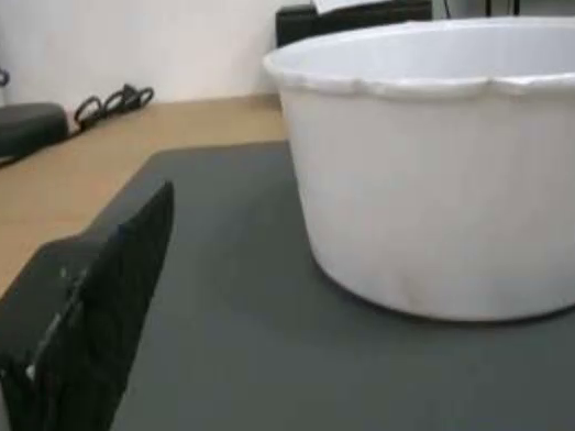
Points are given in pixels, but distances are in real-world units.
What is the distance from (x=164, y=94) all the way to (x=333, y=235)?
581 millimetres

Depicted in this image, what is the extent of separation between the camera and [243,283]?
1.049 feet

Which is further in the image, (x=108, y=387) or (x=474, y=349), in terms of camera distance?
(x=474, y=349)

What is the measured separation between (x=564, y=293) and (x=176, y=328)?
197 mm

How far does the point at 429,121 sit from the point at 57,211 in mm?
340

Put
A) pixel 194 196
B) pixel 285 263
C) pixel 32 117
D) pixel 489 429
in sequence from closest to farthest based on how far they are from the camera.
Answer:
pixel 489 429 < pixel 285 263 < pixel 194 196 < pixel 32 117

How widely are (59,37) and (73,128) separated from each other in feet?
0.47

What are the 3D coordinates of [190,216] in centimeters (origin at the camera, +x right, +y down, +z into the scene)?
(-7.1, 0.0, 41.2)

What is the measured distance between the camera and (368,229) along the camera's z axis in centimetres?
25.2

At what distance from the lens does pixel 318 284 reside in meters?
0.31

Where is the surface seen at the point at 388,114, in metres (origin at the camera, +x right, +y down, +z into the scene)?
(0.043, -0.032, 0.222)

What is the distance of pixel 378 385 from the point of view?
0.23 metres

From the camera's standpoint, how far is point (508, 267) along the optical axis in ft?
0.78

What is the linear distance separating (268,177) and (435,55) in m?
0.16

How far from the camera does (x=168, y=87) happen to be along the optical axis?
79.9cm

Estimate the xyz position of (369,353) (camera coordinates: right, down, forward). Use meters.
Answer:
(0.040, 0.049, 0.250)

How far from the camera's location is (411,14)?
0.65 meters

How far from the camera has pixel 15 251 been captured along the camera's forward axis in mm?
393

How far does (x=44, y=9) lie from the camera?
779 millimetres

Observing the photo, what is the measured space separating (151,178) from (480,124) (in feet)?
1.12

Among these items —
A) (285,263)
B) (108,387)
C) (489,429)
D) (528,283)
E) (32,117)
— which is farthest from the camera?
(32,117)

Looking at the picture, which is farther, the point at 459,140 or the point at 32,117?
the point at 32,117

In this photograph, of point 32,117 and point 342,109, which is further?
point 32,117
